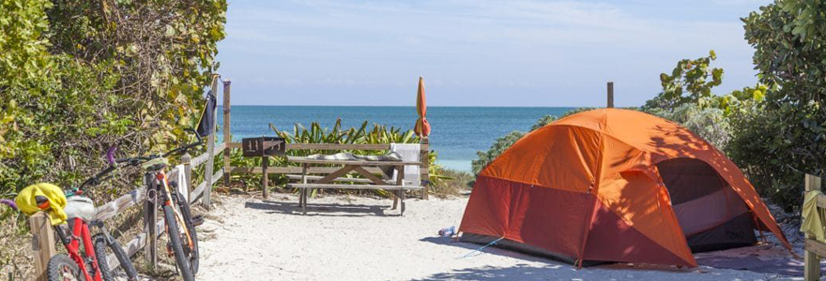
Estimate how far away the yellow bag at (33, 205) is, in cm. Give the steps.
Endpoints: (15, 203), (67, 203)
True size ≈ 31.4 cm
Size in pixels = 67 − 15 = 52 px
Focal length ≈ 860 px
Distance from the camera = focal length × true size ÷ size in pixels = 860 × 31.4 ÷ 52 = 519.3 cm
